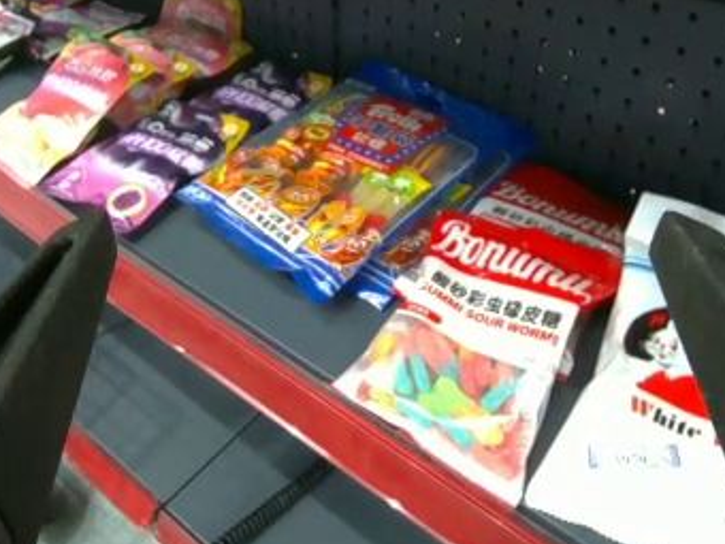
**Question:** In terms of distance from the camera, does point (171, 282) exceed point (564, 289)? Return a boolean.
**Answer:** true

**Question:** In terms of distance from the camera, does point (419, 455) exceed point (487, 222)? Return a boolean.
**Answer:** false

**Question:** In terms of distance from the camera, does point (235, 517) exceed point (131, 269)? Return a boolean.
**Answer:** true

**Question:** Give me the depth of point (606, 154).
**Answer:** I'd estimate 56.7 cm.

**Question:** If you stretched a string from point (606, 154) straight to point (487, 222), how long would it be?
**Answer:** Looks like 14.9 cm.

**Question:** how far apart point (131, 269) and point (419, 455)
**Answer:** That's roughly 25.6 cm.

